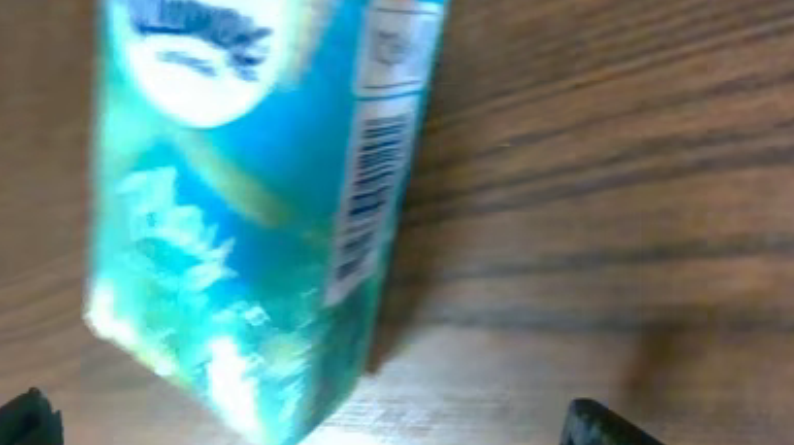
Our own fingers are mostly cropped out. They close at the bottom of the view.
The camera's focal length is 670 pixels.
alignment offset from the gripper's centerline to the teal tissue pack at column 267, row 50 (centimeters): left: 0.5, up: 5.0
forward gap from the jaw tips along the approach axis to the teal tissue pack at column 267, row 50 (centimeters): 1.9
